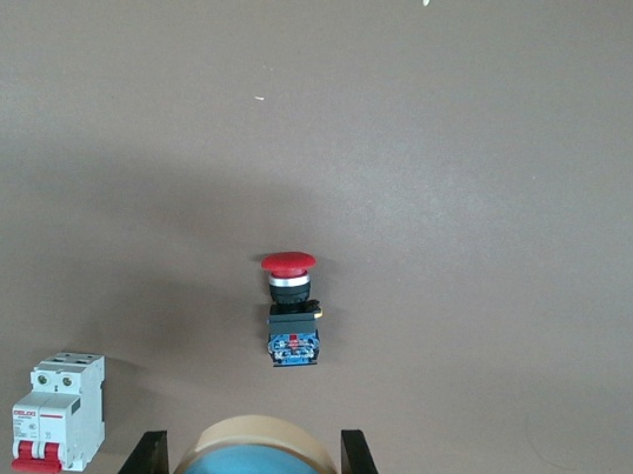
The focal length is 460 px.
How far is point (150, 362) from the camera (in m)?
0.356
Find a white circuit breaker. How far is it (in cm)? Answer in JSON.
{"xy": [59, 424], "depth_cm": 29.8}
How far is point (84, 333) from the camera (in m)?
0.352
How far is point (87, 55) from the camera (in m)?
0.314
